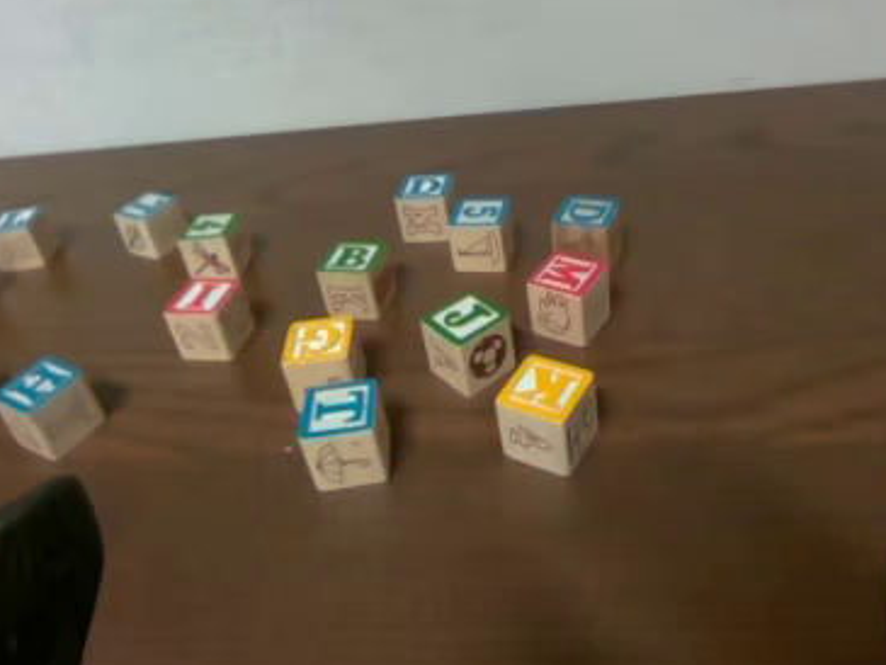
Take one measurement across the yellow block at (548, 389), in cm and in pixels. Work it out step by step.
Actual size: about 2.8 cm
Edges: (512, 378), (579, 399)
Size in pixels = sqrt((579 - 512)^2 + (399 - 378)^2) = 70 px
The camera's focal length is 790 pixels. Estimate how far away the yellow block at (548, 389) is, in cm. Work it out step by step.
Depth = focal length * actual size / size in pixels = 790 * 2.8 / 70 = 31.6 cm
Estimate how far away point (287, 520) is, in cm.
30.8
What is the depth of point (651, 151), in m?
0.53
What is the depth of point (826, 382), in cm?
33.2
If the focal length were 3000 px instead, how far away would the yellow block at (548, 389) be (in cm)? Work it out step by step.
Depth = focal length * actual size / size in pixels = 3000 * 2.8 / 70 = 120.0 cm
